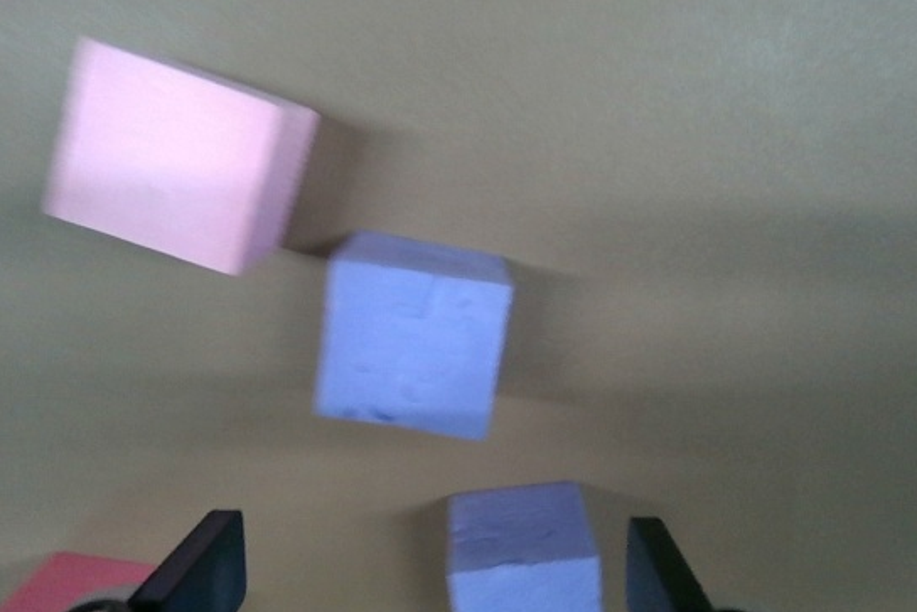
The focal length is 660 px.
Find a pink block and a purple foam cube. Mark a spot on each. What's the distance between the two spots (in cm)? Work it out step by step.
Pink block: at (181, 161), depth ≈ 21.1 cm
Purple foam cube: at (523, 565), depth ≈ 25.2 cm
Gap in the image plane ≈ 18.7 cm
Depth gap = 25.2 - 21.1 = 4.1 cm
Total distance = √(gap in the image plane² + depth gap²) = √(18.7² + 4.1²) = 19.1 cm
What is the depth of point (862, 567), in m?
0.324
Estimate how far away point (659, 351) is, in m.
0.293
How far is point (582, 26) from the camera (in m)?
0.258
